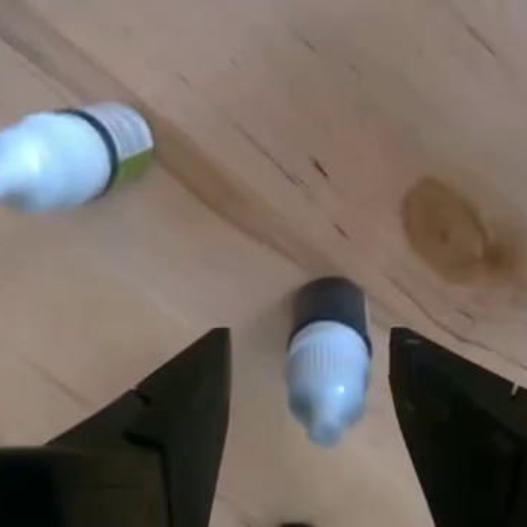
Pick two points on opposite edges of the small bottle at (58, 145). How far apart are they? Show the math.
Actual size ≈ 1.8 cm
Opposite edges: (53, 112), (68, 208)
Apparent size = √((68 − 53)² + (208 − 112)²) = 97 px
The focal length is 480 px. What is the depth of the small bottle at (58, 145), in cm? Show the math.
Depth = focal length × actual size / apparent size = 480 × 1.8 / 97 = 8.9 cm
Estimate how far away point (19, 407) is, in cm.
15.6
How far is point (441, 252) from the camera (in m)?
0.116
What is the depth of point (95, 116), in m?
0.096
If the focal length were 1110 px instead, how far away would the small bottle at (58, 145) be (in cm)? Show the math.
Depth = focal length × actual size / apparent size = 1110 × 1.8 / 97 = 20.6 cm
